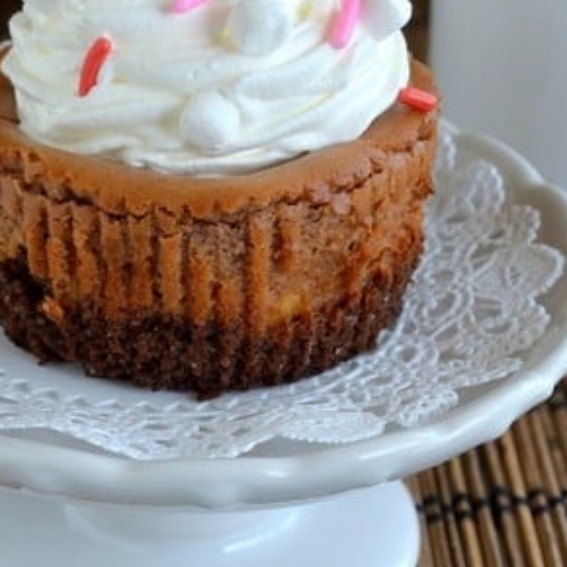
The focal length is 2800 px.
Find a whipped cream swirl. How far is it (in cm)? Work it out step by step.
Location: (206, 38)
Edges: (10, 42), (401, 34)
Size in pixels = sqrt((401 - 10)^2 + (42 - 34)^2) = 391 px
True size: about 5.3 cm
Distance from the camera = focal length * true size / size in pixels = 2800 * 5.3 / 391 = 38.0 cm
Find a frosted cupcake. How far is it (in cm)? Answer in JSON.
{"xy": [200, 147], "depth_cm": 37.5}
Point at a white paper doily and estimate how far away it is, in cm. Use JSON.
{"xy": [10, 392], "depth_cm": 38.3}
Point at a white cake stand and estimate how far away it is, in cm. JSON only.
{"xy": [200, 519], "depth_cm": 38.5}
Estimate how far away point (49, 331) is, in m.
0.392
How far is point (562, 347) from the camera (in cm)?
37.3
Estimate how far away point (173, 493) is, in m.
0.350
